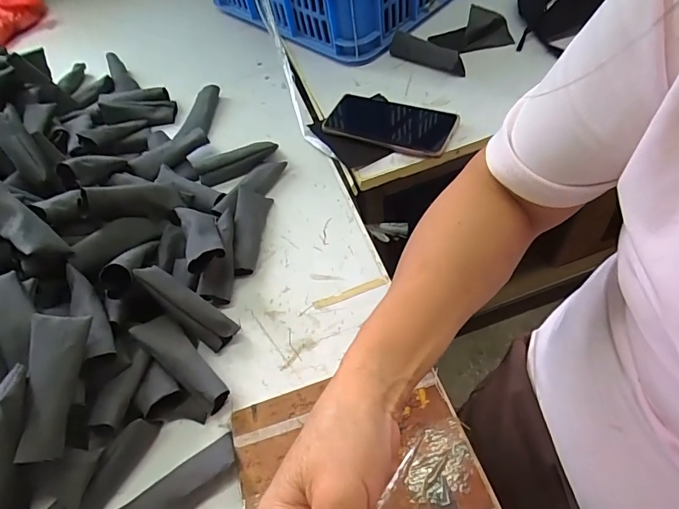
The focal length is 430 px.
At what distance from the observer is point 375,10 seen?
59.4 cm

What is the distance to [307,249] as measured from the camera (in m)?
0.476

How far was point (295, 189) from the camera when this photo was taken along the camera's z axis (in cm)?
53.1

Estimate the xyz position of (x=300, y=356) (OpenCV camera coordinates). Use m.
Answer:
(-0.037, 0.096, 0.408)

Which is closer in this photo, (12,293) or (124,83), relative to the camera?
(12,293)

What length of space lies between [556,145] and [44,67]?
29.45 inches

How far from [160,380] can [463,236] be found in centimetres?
28.4

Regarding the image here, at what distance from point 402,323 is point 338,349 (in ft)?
0.525

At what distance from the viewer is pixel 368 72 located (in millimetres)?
624

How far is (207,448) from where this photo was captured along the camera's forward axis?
1.192ft

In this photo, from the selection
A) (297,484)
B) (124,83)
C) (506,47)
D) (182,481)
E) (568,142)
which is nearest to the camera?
(297,484)

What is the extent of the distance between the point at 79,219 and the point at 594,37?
18.20 inches

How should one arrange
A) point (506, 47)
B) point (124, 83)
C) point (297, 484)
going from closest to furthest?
point (297, 484), point (506, 47), point (124, 83)

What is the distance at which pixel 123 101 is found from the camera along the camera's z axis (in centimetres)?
63.0

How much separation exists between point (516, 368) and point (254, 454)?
0.263 metres

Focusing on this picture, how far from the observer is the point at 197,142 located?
55.1 centimetres

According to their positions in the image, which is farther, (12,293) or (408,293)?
(12,293)

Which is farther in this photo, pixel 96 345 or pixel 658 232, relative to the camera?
pixel 96 345

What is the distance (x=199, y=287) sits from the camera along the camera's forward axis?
1.382 ft

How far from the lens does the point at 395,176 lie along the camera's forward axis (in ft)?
1.735

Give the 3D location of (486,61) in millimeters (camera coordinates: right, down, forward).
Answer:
(204, -269, 606)

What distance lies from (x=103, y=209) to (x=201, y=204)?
108mm

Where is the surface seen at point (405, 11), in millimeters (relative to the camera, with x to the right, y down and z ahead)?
(96, -360, 640)
